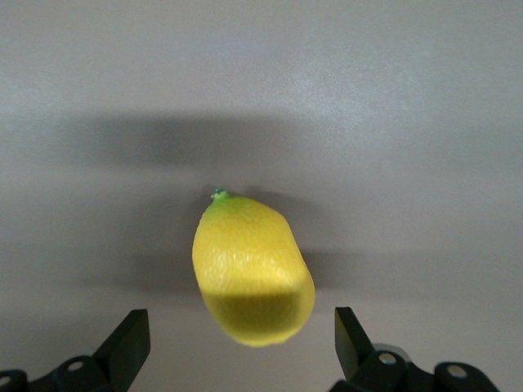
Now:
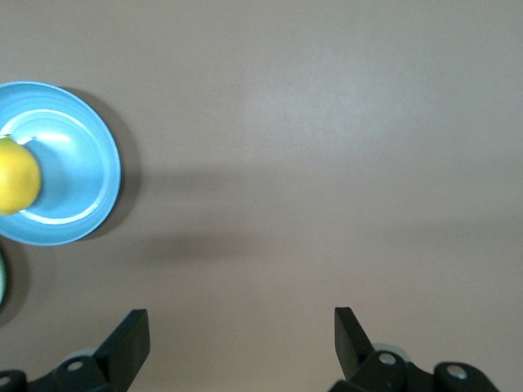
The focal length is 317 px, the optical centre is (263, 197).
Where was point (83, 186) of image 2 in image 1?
out of view
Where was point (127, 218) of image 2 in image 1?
out of view
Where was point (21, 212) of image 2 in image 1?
out of view
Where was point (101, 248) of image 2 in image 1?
out of view
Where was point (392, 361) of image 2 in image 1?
on the gripper
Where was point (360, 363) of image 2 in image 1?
on the gripper
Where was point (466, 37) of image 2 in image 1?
[508, 111]
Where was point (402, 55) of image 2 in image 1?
[374, 138]
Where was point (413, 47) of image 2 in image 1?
[399, 125]
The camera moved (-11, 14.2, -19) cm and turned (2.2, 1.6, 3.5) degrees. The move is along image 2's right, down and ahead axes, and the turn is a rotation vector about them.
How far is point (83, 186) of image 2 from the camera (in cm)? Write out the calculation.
In image 1: out of view, so can't triangulate
Depth by eye ~ 40.4 cm
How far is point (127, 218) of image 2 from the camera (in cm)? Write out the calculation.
In image 1: out of view, so can't triangulate
Depth by eye ~ 42.0 cm
